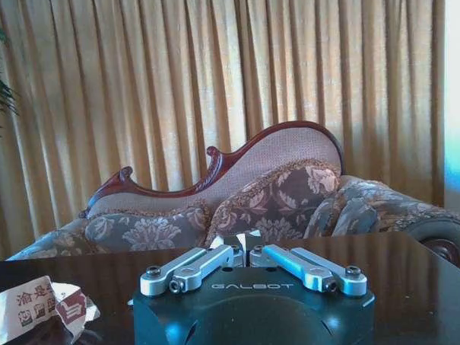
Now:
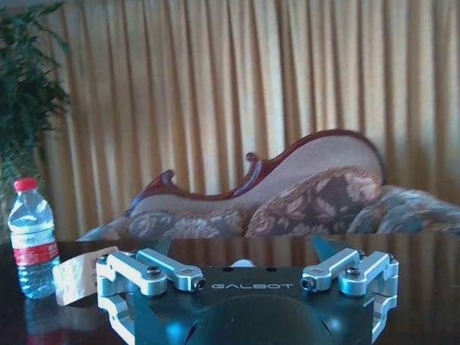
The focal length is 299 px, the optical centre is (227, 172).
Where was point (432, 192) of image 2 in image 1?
[386, 180]
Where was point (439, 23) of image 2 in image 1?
[390, 15]
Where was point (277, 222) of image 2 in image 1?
[239, 218]
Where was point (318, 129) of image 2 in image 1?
[278, 120]
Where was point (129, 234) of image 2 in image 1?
[85, 238]
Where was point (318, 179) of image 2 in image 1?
[280, 172]
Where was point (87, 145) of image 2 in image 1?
[35, 142]
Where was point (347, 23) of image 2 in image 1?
[304, 12]
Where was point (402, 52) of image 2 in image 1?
[358, 42]
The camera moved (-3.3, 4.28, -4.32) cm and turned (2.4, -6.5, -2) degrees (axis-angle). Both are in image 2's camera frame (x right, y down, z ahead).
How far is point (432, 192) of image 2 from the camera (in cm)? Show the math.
Match in image 1: (386, 180)
Lens distortion: small
Corrected for the turn = (386, 180) rotated by (-2.4, 6.5, 2) degrees = (432, 200)
Disparity in y = 200 − 192 = 8 px, too small to triangulate
Depth ≈ 228.3 cm
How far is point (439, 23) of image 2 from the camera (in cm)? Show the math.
Match in image 1: (390, 15)
Lens distortion: small
Corrected for the turn = (390, 15) rotated by (-2.4, 6.5, 2) degrees = (439, 27)
Disparity in y = 27 − 23 = 4 px, too small to triangulate
Depth ≈ 219.2 cm
